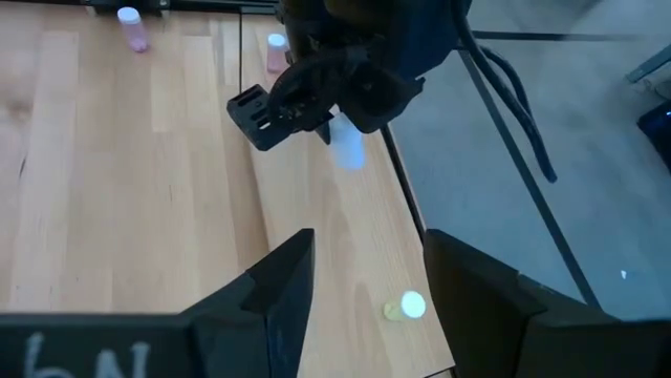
**Question:** How far do I shift left or right to line up with the white cap at pixel (413, 303)?
(A) right 3 in
(B) left 3 in
**Answer:** (A) right 3 in

**Question:** how far do I still have to push forward to be even with the white cap at pixel (413, 303)
(A) 44 in
(B) 7 in
(C) 13 in
(D) 24 in
**Answer:** (B) 7 in

